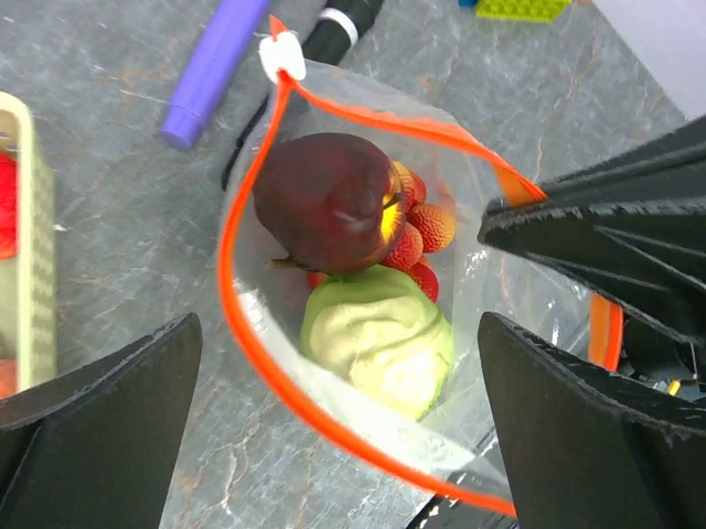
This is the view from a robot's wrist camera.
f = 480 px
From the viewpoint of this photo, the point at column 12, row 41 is 34.3 centimetres away.
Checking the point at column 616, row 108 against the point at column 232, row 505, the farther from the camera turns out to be the point at column 616, row 108.
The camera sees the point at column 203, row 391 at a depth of 33.4 centimetres.
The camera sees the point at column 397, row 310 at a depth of 25.1 centimetres.
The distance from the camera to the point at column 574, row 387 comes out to 8.9 centimetres.
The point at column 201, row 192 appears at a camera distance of 36.2 centimetres.
